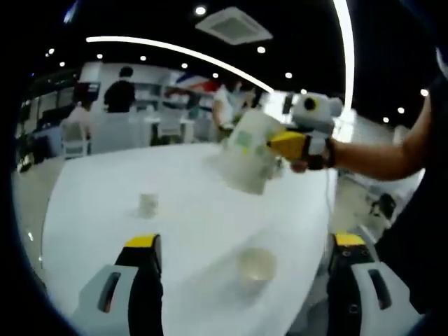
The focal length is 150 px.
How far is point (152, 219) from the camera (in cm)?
37.3
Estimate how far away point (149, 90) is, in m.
3.73
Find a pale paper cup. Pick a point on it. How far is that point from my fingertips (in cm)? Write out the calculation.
Where the fingertips would meet: pixel (236, 229), depth ≈ 12.4 cm
Pale paper cup: pixel (246, 159), depth ≈ 15.3 cm
Forward = object depth - fingertip depth = 15.3 - 12.4 = 2.9 cm
Right of the fingertips ≈ 1.1 cm
Down from the fingertips ≈ -6.4 cm
Distance = √(forward² + right² + down²) = √(2.9² + 1.1² + (-6.4)²) = 7.1 cm
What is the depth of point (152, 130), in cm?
246.2
